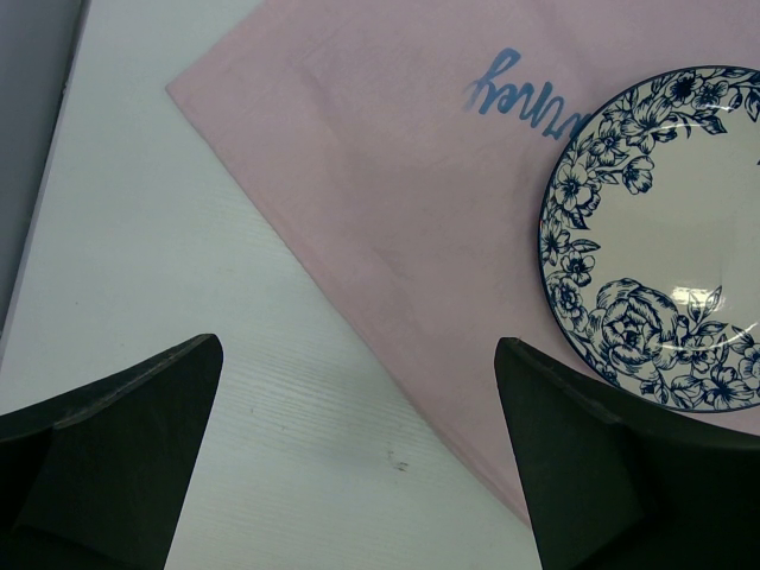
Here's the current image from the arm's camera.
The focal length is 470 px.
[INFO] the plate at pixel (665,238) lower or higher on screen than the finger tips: higher
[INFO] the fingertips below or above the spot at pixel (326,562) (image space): above
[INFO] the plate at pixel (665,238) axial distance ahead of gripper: 13.9 cm
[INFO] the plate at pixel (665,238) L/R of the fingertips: right
